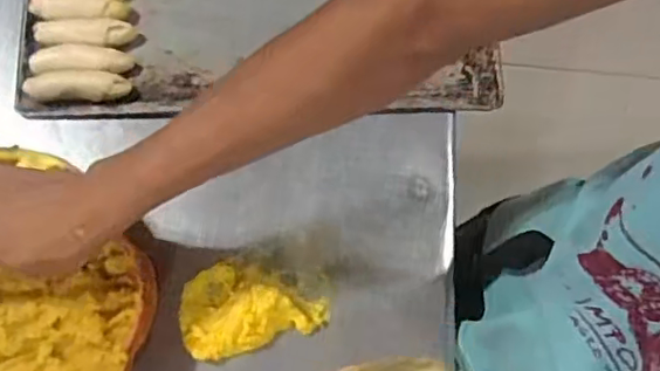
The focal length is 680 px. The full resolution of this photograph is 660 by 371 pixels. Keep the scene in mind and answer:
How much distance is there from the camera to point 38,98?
2.055ft

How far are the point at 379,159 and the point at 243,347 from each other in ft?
0.68

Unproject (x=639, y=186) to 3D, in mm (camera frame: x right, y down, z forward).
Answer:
(145, 0, 325)

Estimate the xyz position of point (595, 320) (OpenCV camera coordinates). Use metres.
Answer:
(0.151, 0.077, 0.397)

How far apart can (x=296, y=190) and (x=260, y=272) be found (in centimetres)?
8.1

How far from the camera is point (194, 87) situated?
64.5cm

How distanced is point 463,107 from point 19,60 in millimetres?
426

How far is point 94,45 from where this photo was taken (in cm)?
63.4

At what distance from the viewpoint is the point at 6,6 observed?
0.65m

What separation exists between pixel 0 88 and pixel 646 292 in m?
0.57

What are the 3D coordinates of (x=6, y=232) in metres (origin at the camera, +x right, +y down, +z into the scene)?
(-0.222, 0.032, 0.462)

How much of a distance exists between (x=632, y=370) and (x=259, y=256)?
1.045ft

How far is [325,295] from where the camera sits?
0.60m

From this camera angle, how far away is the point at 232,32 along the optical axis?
669mm

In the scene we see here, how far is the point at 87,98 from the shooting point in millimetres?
625

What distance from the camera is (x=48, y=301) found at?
540 millimetres

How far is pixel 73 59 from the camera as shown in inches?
24.62

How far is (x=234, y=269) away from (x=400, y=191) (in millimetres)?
165
